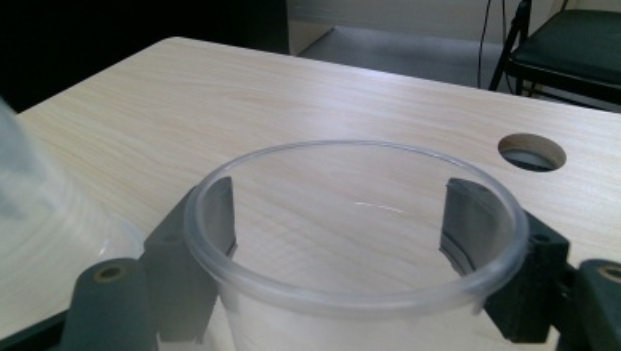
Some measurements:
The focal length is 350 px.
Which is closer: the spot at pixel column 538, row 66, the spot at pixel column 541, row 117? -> The spot at pixel column 541, row 117 is nearer the lens.
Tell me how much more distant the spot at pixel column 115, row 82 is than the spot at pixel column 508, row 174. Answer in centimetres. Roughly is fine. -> That's about 20 cm.
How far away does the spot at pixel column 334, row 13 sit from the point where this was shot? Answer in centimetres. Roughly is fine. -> About 182 cm from the camera.
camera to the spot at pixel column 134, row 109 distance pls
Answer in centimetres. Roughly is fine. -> Roughly 41 cm.
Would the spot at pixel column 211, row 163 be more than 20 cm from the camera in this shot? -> yes
